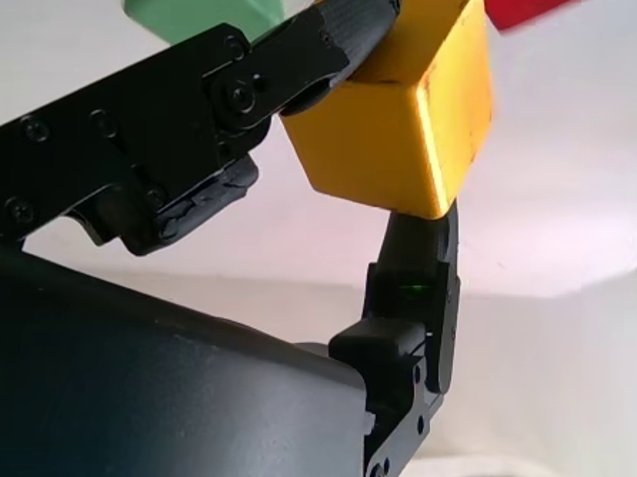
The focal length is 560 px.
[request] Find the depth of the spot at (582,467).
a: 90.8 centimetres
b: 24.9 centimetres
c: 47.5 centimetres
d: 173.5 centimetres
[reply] a
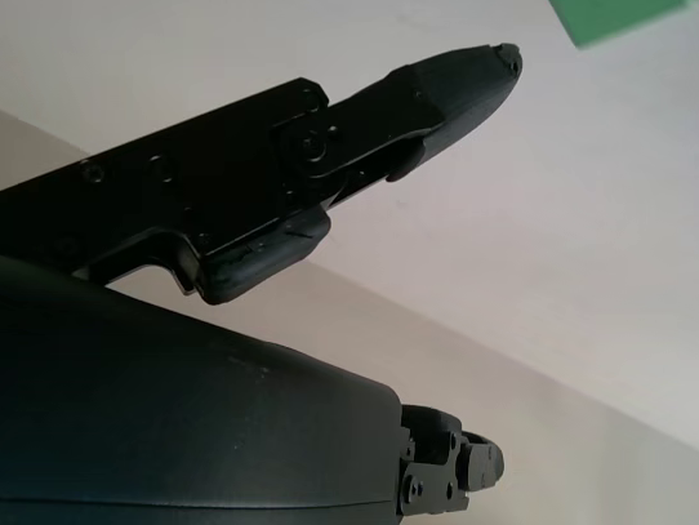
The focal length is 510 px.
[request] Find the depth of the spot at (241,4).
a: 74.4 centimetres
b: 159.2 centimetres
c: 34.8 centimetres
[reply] c
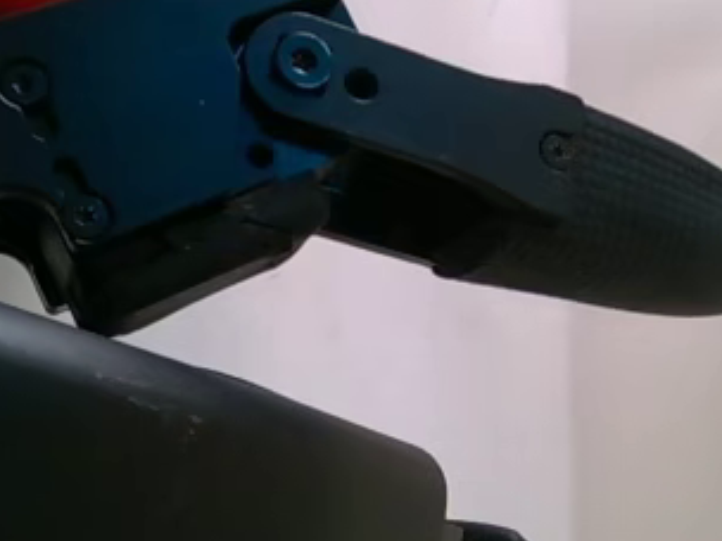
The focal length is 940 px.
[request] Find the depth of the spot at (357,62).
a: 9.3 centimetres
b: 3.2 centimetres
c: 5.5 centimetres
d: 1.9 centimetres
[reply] a
